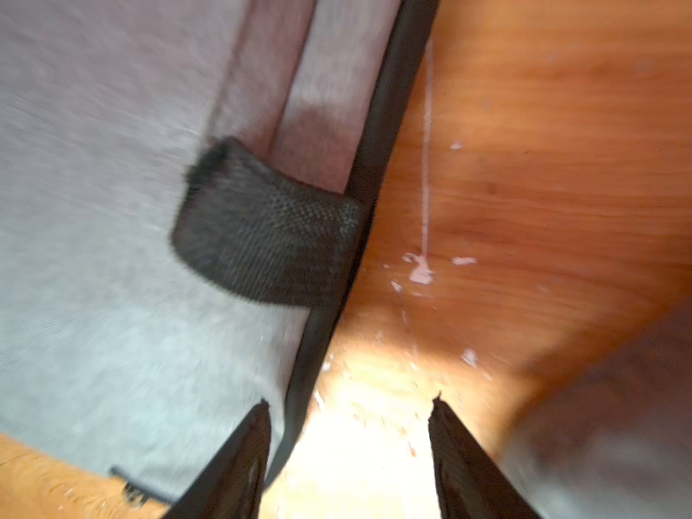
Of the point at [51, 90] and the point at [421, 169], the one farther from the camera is the point at [421, 169].
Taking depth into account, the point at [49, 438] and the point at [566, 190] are 25.3 centimetres apart.
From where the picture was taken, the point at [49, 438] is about 12.9 centimetres away.
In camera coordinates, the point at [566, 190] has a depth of 13.4 centimetres.
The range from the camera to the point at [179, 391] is 10.7 centimetres.
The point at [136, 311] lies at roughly 9.8 centimetres from the camera.
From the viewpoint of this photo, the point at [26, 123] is 9.5 centimetres away.
